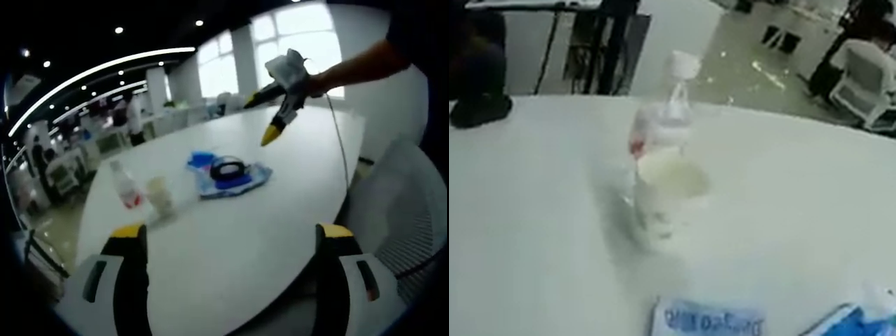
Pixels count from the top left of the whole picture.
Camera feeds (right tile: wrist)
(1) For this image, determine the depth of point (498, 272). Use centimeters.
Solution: Approximately 30.7 centimeters
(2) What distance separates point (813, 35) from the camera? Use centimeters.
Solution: Approximately 442.3 centimeters
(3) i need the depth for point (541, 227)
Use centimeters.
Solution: Approximately 36.6 centimeters
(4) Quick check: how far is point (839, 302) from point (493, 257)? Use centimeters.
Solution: Approximately 38.2 centimeters
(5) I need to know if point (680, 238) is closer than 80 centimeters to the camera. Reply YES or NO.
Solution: YES
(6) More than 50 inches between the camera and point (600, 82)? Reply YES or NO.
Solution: NO
